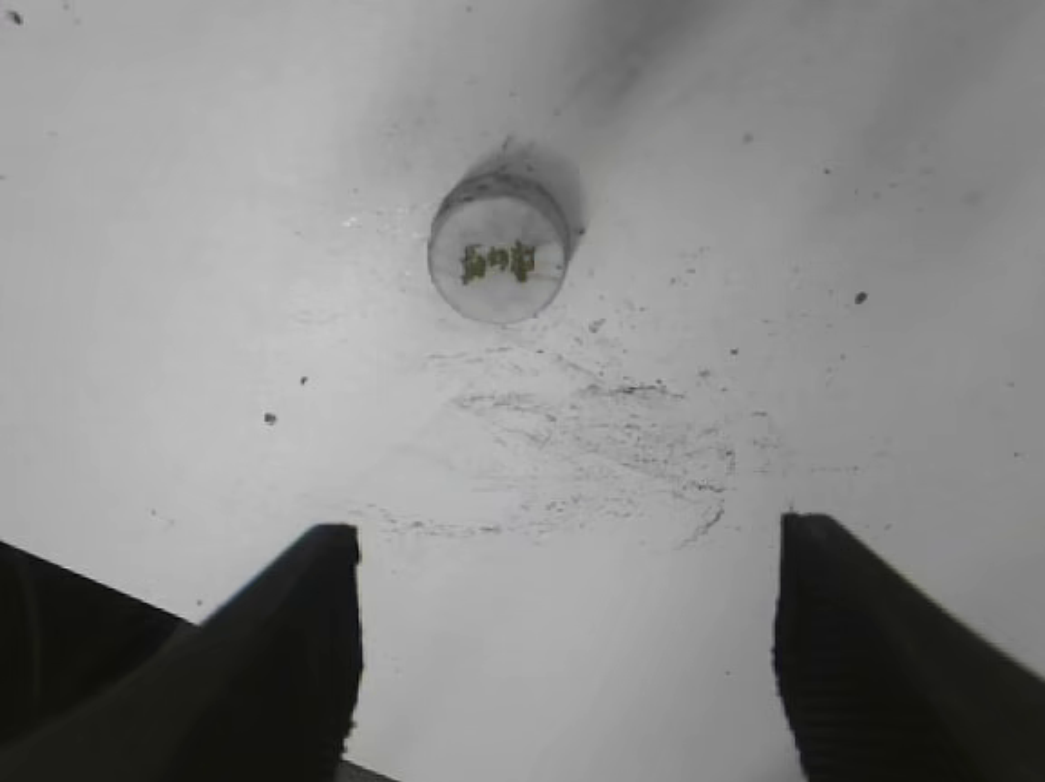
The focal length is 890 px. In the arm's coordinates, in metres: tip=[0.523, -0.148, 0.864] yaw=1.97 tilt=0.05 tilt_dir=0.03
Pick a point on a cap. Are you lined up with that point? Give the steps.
Cap: at (498, 252)
Where the gripper would land: (575, 328)
Offset right in the image ≈ -0.016 m
Offset up in the image ≈ 0.022 m
Image right, in the arm's axes = (cos(yaw), sin(yaw)) = (cos(1.97), sin(1.97)) = (-0.389, 0.921)
Image up, in the arm's axes = (-sin(yaw), cos(yaw)) = (-0.921, -0.389)
Move = offset right × image right + offset up × image up = -0.016 × (-0.389, 0.921) + 0.022 × (-0.921, -0.389) = (-0.014, -0.023) m
Target = tip + move = (0.523, -0.148) + (-0.014, -0.023) = (0.509, -0.171) m
Distance to move = √((-0.014)² + (-0.023)²) = 0.027 m
Lined up (within 0.02 m)? 0.027 ≥ 0.02, so no
